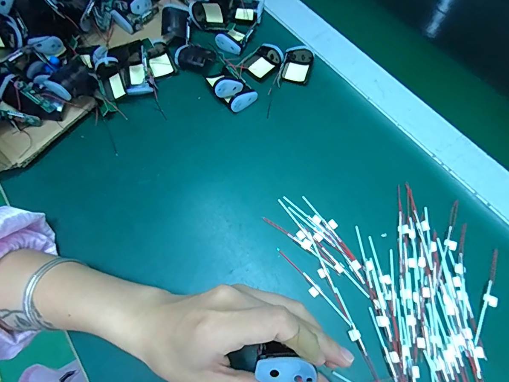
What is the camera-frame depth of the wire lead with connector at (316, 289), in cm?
30.8
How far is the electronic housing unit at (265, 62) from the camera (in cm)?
41.3
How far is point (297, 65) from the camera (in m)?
0.399
